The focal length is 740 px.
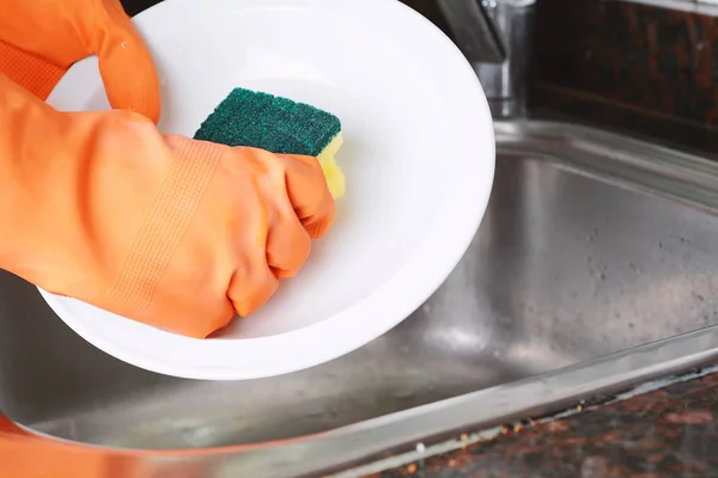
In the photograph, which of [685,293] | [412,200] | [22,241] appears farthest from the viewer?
[685,293]

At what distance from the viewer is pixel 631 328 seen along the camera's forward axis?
2.45ft

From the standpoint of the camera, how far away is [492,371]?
2.68ft

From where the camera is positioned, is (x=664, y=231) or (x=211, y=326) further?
(x=664, y=231)

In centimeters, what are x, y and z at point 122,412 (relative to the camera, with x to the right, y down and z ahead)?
(-25, 18, 78)

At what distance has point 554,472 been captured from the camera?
39 centimetres

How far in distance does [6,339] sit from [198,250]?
1.29ft

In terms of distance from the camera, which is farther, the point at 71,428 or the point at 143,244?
the point at 71,428

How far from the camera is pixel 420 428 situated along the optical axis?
1.42ft

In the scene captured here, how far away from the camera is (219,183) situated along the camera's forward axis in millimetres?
446

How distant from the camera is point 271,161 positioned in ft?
1.51

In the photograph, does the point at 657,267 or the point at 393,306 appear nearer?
the point at 393,306

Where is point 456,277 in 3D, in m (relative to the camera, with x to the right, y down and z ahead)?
(0.11, 0.04, 0.83)

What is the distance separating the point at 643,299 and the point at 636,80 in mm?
247

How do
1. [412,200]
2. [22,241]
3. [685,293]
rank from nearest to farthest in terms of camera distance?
1. [22,241]
2. [412,200]
3. [685,293]

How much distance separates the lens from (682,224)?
70cm

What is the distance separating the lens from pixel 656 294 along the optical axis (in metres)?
0.73

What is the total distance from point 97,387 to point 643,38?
68 cm

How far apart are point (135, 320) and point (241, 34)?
0.97 ft

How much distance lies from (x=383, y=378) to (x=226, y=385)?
0.17m

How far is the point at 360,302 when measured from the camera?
1.64 feet

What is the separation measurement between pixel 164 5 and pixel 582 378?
0.47 meters

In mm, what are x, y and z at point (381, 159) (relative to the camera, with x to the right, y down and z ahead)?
(18, -65, 606)
